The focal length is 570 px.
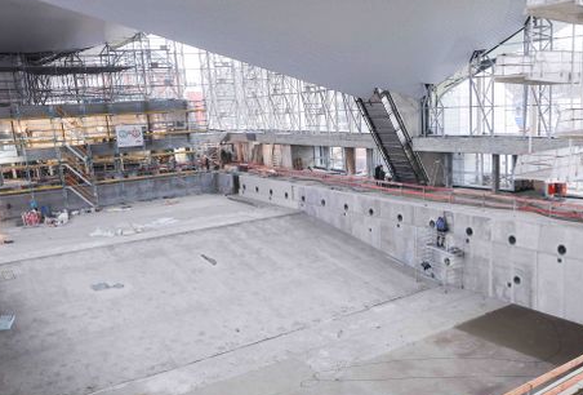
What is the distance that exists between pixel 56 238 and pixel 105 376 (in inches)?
427

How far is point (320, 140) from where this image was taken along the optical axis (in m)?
32.4

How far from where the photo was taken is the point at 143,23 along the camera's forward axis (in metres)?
19.8

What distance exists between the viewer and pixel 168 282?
18006mm

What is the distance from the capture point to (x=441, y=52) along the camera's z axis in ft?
69.2

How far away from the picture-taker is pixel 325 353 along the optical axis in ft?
44.5

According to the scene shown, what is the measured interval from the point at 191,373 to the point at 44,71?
32.9 m

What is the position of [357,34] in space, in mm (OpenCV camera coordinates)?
(2174, -5072, 18253)

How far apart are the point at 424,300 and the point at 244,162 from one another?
2664 centimetres

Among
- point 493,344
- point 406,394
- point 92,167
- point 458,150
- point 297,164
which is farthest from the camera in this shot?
point 297,164

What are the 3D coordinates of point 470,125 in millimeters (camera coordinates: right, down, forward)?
(7596, -2969, 23624)

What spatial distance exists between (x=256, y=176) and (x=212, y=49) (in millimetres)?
9590

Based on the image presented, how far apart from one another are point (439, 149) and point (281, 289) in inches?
398

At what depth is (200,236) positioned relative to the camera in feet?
70.4

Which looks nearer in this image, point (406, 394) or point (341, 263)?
point (406, 394)

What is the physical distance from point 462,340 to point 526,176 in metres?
4.82

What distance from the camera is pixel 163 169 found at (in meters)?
34.2

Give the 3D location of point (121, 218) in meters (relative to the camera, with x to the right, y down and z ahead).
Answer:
(-7.35, 1.04, 26.00)

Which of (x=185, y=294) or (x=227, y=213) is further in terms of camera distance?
(x=227, y=213)

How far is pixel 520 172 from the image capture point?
1496 centimetres

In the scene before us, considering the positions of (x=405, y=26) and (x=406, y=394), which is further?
(x=405, y=26)

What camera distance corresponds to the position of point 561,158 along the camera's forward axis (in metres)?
15.5

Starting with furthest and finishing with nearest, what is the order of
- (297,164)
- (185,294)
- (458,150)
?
(297,164) > (458,150) > (185,294)
